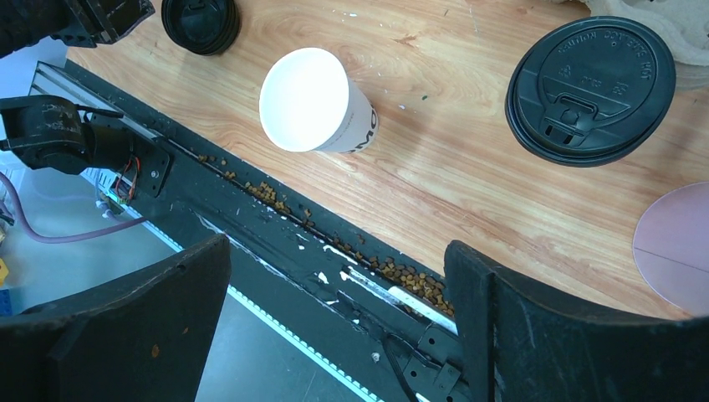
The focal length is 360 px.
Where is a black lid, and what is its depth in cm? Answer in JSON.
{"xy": [592, 84], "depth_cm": 21.1}
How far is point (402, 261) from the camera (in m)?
0.40
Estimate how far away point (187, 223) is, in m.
0.50
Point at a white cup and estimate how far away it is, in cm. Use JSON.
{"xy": [316, 110], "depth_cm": 29.8}
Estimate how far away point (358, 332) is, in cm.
39.4
